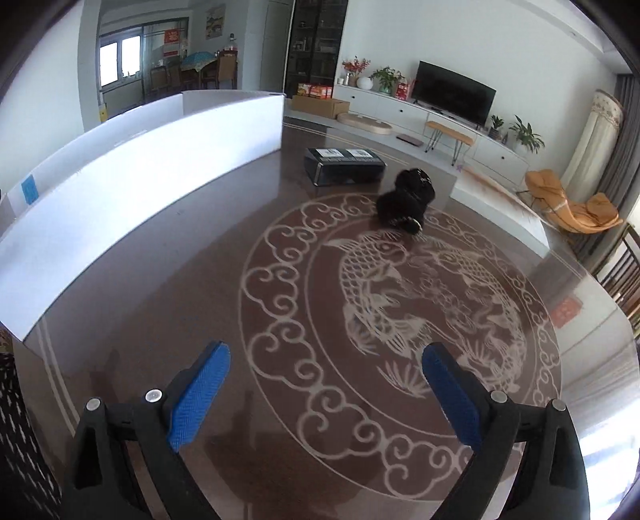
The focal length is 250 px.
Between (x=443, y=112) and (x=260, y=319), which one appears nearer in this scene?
(x=260, y=319)

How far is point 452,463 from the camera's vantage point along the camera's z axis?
4.52 inches

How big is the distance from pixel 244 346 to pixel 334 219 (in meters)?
0.167

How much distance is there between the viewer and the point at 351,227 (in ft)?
0.848

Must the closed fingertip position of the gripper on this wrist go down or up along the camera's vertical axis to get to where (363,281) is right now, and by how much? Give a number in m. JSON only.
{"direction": "up", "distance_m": 0.031}

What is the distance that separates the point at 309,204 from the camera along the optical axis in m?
0.278

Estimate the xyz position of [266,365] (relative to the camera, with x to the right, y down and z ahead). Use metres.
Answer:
(-0.039, 0.060, 0.153)

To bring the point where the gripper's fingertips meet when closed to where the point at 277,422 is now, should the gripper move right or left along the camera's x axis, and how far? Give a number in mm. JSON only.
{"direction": "left", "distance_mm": 30}

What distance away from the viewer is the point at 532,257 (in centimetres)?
29.1

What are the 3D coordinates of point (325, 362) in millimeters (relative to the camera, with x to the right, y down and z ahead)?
(1, 60, 160)

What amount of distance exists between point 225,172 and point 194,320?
22.7 cm

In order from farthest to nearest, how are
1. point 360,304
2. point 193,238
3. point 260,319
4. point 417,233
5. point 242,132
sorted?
point 242,132
point 417,233
point 193,238
point 360,304
point 260,319

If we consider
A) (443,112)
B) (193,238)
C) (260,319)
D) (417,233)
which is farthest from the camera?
(443,112)

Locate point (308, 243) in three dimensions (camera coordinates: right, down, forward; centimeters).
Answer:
(-1.5, -3.1, 23.4)

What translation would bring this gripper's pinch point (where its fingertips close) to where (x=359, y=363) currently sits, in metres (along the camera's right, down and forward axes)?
(0.023, 0.025, 0.034)

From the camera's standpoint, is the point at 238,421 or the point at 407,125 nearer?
the point at 238,421

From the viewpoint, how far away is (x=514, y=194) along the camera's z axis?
1.783 metres

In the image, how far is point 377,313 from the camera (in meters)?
0.192

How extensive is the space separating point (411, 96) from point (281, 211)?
290.7cm

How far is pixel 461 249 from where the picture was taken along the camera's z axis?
0.870 ft

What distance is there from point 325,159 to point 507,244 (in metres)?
0.295

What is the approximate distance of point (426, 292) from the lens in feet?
0.700

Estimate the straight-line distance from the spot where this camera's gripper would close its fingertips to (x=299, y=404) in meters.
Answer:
0.049

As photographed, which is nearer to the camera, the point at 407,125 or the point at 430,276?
the point at 430,276

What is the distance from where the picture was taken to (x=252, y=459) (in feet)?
0.366

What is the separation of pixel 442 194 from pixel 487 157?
8.113 feet

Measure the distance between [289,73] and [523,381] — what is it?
385.9 cm
